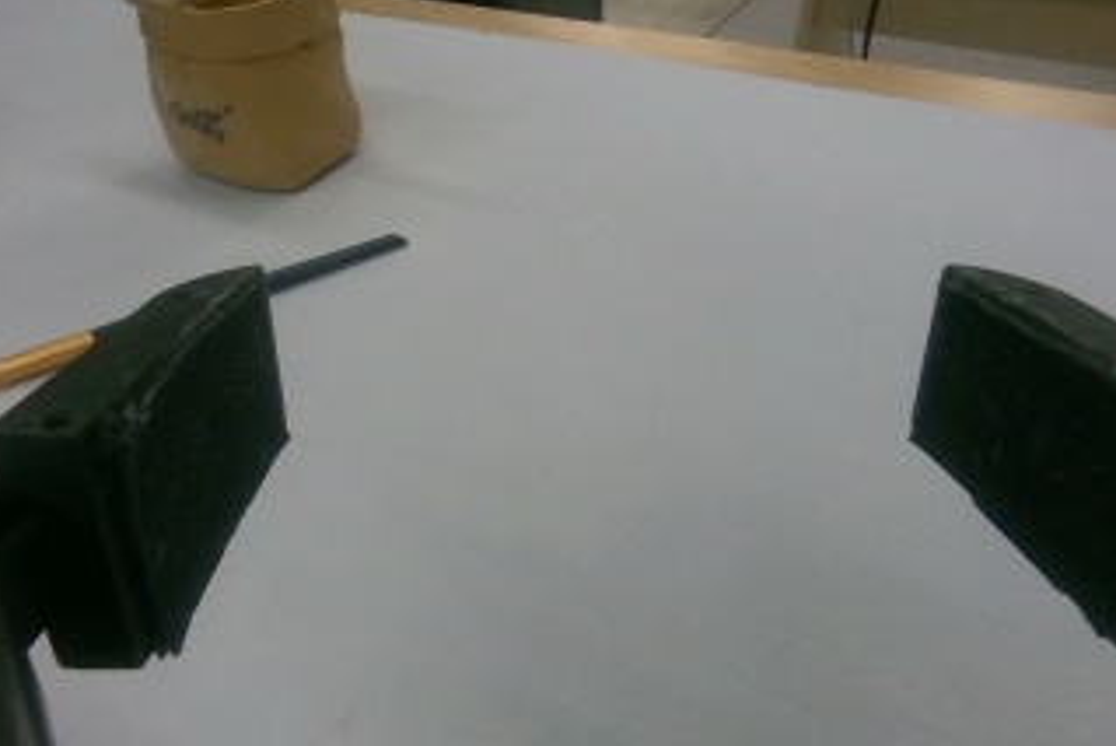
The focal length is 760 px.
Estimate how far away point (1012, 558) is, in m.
0.17
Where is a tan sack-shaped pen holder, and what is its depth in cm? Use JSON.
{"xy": [250, 82], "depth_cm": 29.0}
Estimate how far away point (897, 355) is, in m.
0.23
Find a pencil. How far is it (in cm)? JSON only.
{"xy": [292, 274], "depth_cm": 26.9}
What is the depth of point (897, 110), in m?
0.37
